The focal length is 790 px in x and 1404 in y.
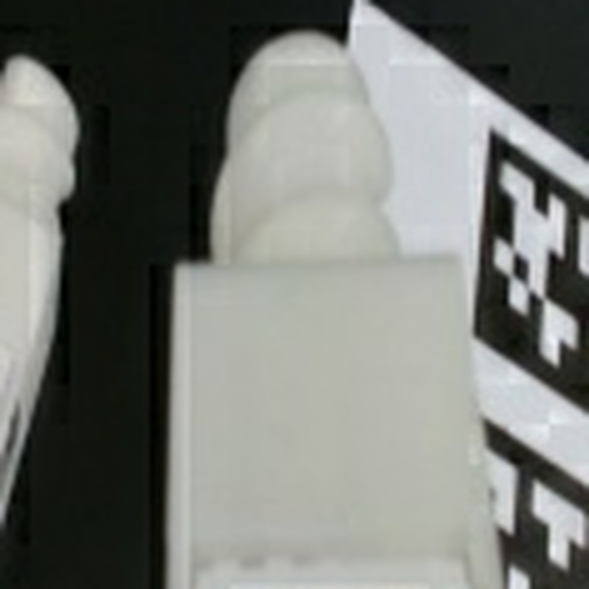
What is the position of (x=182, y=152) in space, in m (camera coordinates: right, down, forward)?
(-0.033, -0.024, 0.233)

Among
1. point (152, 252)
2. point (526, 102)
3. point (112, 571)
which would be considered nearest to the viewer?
point (112, 571)

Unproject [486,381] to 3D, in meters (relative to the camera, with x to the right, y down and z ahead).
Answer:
(0.060, 0.015, 0.246)

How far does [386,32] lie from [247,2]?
0.161ft

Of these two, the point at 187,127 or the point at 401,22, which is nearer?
the point at 187,127

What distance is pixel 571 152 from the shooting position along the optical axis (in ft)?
0.929

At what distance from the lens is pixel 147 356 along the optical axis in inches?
8.40

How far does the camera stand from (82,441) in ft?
0.662

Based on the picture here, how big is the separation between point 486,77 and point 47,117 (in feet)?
0.508

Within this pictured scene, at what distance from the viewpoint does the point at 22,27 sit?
0.227 metres

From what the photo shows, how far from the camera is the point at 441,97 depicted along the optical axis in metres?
0.271

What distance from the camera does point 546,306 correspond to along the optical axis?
10.26 inches

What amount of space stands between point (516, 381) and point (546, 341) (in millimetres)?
16

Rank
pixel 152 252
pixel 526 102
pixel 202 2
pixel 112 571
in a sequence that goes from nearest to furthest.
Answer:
1. pixel 112 571
2. pixel 152 252
3. pixel 202 2
4. pixel 526 102

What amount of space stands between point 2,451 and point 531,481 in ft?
0.507

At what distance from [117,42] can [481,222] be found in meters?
0.121

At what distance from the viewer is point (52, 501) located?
196mm

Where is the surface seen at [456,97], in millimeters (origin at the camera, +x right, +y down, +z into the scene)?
(56, -38, 273)

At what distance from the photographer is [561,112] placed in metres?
0.287

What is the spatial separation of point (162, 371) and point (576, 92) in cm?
16.8

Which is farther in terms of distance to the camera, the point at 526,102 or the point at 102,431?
the point at 526,102

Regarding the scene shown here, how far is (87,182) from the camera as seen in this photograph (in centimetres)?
22.1
